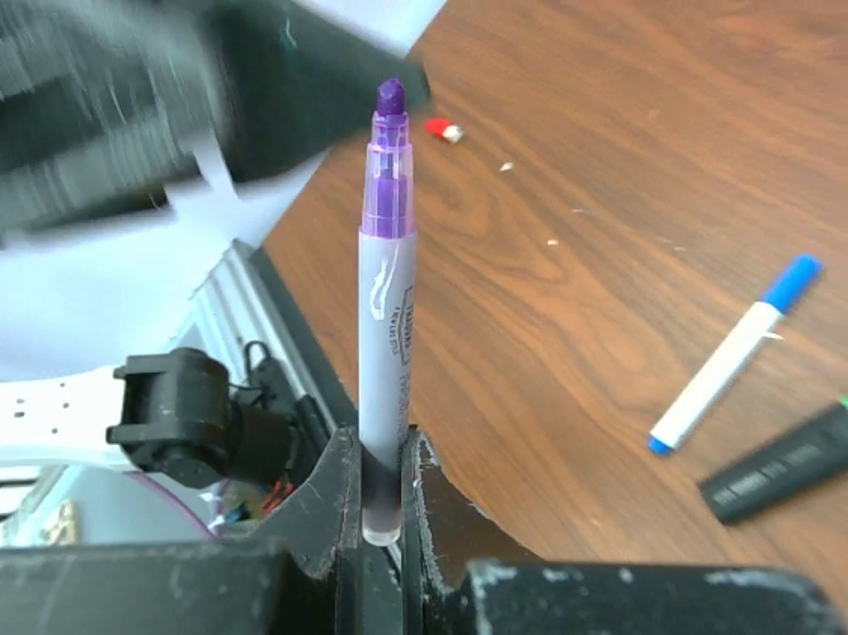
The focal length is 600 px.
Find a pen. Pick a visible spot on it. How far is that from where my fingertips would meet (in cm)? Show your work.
Where the fingertips would meet: at (383, 442), depth ≈ 14.9 cm
Pen: at (764, 315), depth ≈ 29.8 cm
Ahead = object depth - fingertip depth = 29.8 - 14.9 = 14.9 cm
Right of the fingertips ≈ 19.2 cm
Down from the fingertips ≈ -4.6 cm
Distance = sqrt(ahead^2 + right^2 + down^2) = sqrt(14.9^2 + 19.2^2 + (-4.6)^2) = 24.7 cm
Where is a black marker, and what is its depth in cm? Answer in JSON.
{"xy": [818, 448], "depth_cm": 26.0}
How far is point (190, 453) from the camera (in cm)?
40.3
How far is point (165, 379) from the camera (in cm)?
41.0
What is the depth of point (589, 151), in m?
0.411
